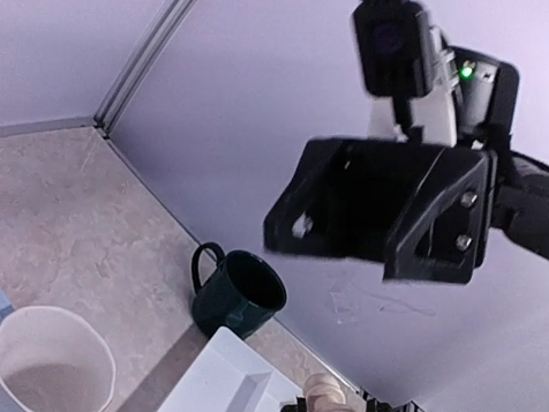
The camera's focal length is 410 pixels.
- How wide does the dark green mug at pixel (232, 307) measure (cm)? Format: JSON
- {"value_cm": 11.0}
- So which is further, the light-blue mug at pixel (53, 367) or the dark green mug at pixel (232, 307)? Format: JSON
- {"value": "dark green mug"}
